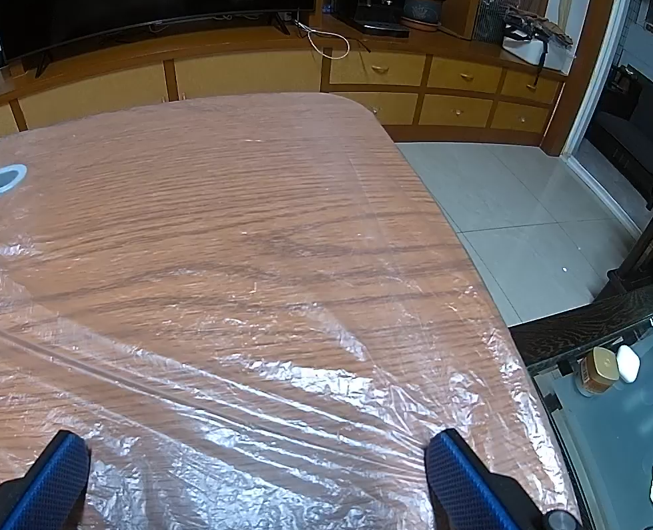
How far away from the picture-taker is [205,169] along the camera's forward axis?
0.196 meters

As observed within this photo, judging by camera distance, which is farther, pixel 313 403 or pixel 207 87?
pixel 207 87

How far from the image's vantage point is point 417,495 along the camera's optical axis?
103 millimetres

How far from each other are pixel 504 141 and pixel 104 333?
2341mm

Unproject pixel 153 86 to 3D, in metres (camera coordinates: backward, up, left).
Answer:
(-1.298, 0.672, 0.591)

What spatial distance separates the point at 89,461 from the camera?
0.307 ft

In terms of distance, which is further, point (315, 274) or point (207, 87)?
point (207, 87)

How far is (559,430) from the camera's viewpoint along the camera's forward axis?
0.406 metres

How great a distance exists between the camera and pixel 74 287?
5.36 inches

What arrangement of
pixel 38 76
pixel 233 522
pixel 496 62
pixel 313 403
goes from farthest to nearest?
pixel 496 62
pixel 38 76
pixel 313 403
pixel 233 522

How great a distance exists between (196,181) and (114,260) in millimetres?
60

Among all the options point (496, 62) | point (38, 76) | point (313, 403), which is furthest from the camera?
point (496, 62)

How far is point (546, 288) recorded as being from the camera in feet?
4.393

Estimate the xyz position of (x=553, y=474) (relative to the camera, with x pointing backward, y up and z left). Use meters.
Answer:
(-0.111, -0.066, -0.080)

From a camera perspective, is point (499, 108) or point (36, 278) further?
point (499, 108)

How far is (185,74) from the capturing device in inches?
51.85

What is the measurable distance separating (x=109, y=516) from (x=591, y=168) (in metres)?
2.759

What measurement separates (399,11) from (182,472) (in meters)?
1.890

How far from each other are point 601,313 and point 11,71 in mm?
1958

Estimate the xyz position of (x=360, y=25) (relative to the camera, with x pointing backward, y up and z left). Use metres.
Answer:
(-1.514, 1.011, -0.178)

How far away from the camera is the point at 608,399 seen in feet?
1.441

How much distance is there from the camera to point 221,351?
127mm

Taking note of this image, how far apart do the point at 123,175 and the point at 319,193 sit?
0.326 feet
